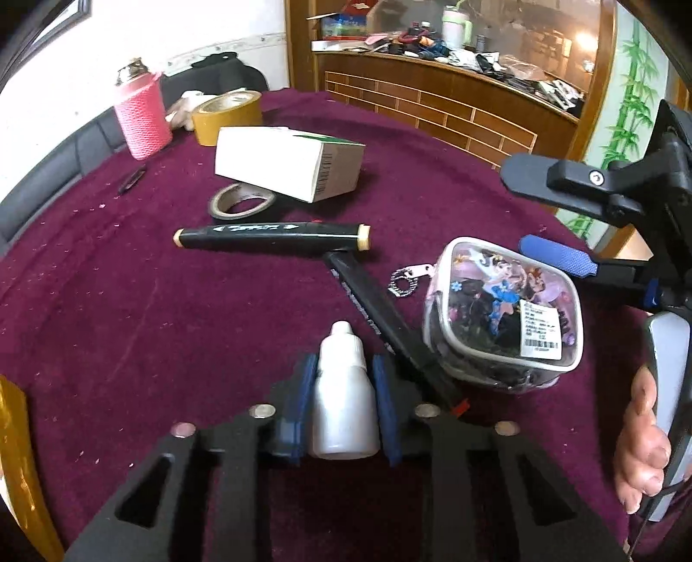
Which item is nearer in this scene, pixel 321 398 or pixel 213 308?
pixel 321 398

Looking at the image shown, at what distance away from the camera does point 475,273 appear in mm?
124

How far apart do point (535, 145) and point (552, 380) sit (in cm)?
78.0

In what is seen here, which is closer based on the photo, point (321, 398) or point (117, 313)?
point (321, 398)

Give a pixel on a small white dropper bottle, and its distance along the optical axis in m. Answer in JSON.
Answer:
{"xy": [344, 407], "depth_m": 0.089}

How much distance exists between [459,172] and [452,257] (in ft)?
0.573

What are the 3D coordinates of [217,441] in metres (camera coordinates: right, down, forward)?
(-0.038, 0.045, 0.063)

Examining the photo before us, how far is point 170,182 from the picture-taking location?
0.247 meters

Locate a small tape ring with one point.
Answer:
(240,205)

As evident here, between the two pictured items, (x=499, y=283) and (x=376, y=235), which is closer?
(x=499, y=283)

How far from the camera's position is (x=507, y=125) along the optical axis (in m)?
0.567

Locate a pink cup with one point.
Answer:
(141,117)

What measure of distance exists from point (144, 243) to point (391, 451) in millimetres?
242

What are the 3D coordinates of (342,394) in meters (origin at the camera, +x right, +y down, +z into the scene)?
(-0.001, 0.038, 0.093)

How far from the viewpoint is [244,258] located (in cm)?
17.3

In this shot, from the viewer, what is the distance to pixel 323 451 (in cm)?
8.0

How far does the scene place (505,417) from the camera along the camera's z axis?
0.359 feet

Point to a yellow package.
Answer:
(17, 454)

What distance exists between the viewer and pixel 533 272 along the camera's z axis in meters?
0.128

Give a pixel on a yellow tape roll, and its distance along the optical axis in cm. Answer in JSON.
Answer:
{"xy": [227, 115], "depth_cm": 27.2}

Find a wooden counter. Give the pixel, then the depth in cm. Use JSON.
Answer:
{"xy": [454, 100], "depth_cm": 62.6}

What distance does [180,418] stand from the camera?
0.354 feet

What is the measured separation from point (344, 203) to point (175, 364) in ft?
0.560
